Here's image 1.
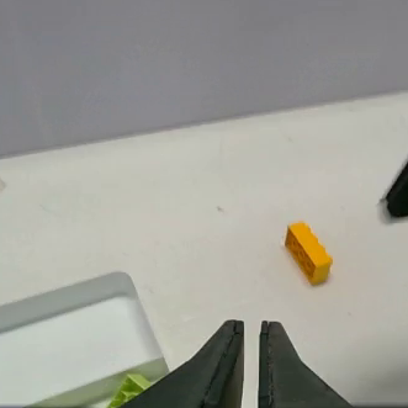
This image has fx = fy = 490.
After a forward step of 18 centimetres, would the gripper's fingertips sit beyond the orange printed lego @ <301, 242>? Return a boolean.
False
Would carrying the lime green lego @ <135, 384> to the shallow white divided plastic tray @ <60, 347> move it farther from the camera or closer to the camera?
Farther.
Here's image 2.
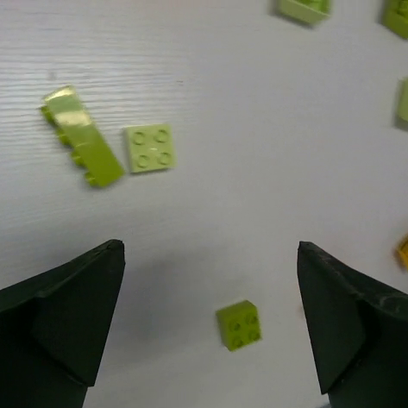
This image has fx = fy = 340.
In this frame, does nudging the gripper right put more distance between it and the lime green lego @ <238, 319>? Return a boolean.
False
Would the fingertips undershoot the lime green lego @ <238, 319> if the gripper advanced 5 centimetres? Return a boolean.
False
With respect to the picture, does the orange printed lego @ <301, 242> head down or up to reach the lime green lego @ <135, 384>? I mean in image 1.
Down.
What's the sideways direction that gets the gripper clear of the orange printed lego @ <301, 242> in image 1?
Left.
